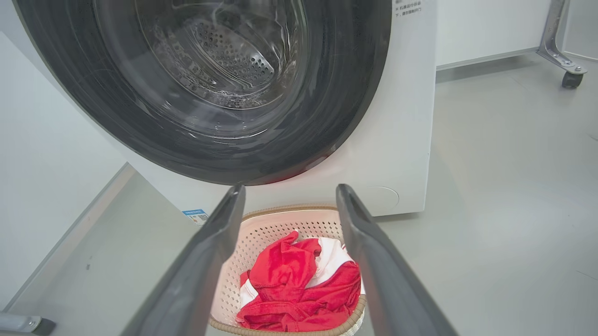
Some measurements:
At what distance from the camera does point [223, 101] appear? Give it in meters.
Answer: It's 0.419 m away.
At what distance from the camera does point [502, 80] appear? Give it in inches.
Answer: It's roughly 33.5 in from the lens.
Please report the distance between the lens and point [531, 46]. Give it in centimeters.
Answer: Looks like 80.6 cm.
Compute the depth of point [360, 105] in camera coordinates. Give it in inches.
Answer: It's about 13.7 in away.
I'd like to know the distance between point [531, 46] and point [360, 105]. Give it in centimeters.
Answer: I get 98.6 cm.
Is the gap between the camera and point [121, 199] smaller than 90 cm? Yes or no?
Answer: No.
